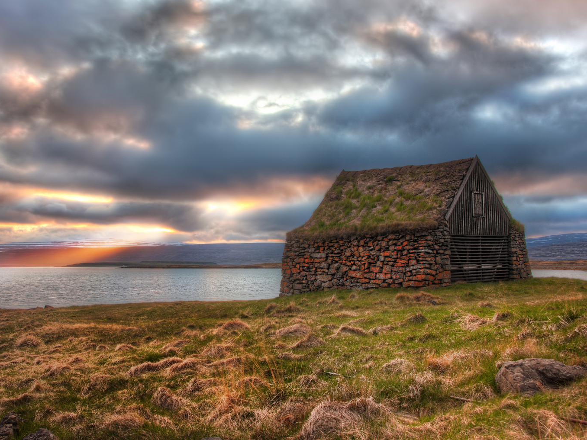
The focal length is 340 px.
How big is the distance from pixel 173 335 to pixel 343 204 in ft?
58.5

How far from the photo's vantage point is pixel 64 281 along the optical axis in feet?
225

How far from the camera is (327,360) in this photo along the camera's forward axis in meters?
7.78

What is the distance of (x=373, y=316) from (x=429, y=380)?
702 cm

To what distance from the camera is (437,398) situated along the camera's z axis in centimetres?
526

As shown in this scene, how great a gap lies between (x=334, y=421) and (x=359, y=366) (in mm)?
2676

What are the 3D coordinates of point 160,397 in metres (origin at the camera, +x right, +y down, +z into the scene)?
(-2.49, 3.33, 6.26)

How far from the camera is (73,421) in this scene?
17.9 ft

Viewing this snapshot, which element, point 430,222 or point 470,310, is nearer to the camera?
point 470,310

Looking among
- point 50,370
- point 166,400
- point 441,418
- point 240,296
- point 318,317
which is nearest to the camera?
point 441,418

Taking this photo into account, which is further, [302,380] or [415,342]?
[415,342]

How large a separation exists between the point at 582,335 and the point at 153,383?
26.6 feet

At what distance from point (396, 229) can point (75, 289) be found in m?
49.9

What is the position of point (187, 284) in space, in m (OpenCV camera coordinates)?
(-18.64, 11.40, 58.82)

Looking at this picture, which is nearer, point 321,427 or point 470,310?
point 321,427

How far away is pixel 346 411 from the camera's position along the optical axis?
4831mm

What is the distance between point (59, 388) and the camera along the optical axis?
23.5ft

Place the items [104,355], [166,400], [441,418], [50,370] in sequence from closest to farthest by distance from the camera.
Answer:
[441,418], [166,400], [50,370], [104,355]

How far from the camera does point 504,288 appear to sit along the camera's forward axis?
19.9m

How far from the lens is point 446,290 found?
18670mm

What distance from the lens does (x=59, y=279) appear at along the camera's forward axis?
7490 centimetres

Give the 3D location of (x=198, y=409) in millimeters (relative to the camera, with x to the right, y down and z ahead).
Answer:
(-1642, 3271, 5800)

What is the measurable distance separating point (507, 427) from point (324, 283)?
66.7 ft
